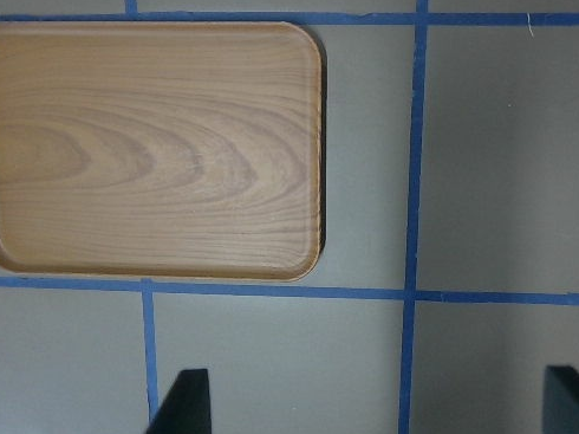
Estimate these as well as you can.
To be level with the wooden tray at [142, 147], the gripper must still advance 327 mm.
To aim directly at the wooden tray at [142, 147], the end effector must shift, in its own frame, up.
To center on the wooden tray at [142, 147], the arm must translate left.
